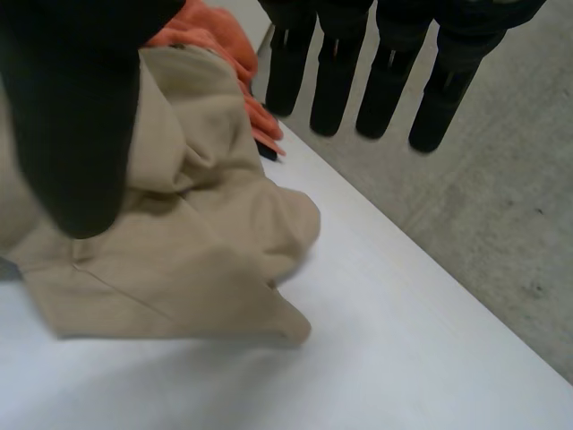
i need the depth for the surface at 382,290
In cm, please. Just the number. 43.5
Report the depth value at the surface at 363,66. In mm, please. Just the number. 711
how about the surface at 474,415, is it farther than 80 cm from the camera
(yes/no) No.
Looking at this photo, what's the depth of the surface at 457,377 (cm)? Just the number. 36.8
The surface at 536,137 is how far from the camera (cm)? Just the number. 52.8
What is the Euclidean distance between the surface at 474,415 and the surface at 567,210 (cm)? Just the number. 34.9
